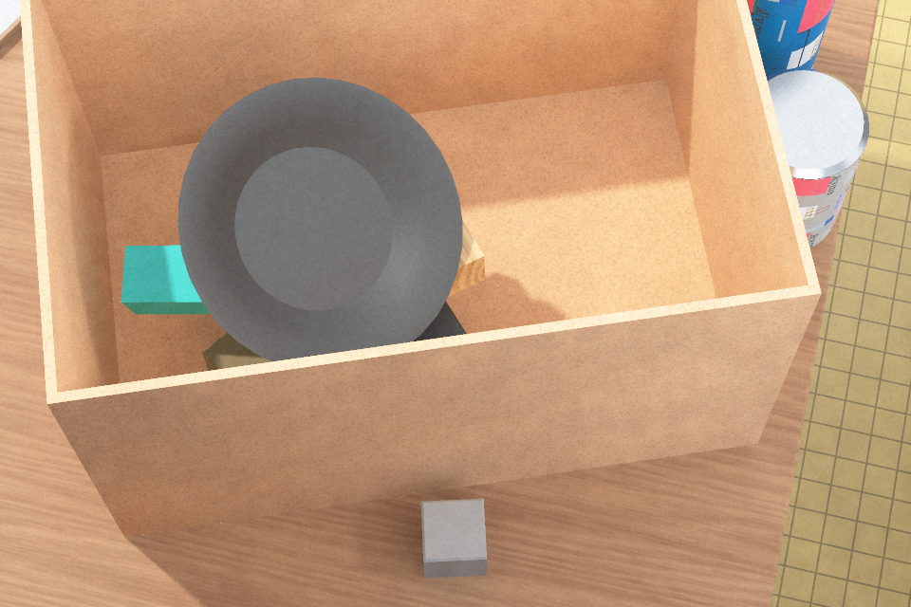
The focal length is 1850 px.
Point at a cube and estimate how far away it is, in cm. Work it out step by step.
Position in the image: (454, 538)
Edges: (452, 499), (455, 575)
Span in pixels = sqrt((455 - 452)^2 + (575 - 499)^2) = 76 px
Real span: about 4.5 cm
Distance from the camera = focal length * real span / span in pixels = 1850 * 4.5 / 76 = 109.5 cm
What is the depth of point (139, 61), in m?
1.096
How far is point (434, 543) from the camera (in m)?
1.050
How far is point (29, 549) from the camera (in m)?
1.087
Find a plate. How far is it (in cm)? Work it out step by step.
Position in the image: (319, 221)
Edges: (180, 235), (458, 195)
Span in pixels = sqrt((458 - 180)^2 + (235 - 195)^2) = 281 px
Real span: about 15.8 cm
Distance from the camera = focal length * real span / span in pixels = 1850 * 15.8 / 281 = 104.0 cm
